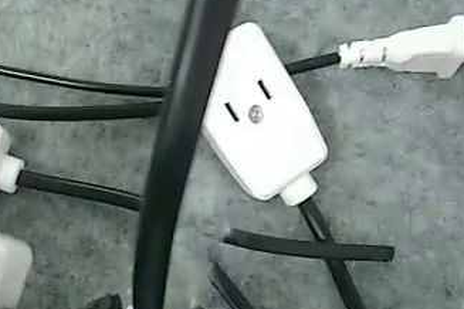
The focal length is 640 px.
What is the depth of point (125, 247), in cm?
21.3
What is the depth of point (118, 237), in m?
0.214
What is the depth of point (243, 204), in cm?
21.5
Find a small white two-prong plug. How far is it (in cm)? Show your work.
Position in the image: (436, 50)
Opposite edges: (422, 27), (434, 73)
Size in pixels = sqrt((434 - 422)^2 + (73 - 27)^2) = 48 px
Actual size: about 1.6 cm
Depth = focal length * actual size / size in pixels = 640 * 1.6 / 48 = 21.3 cm
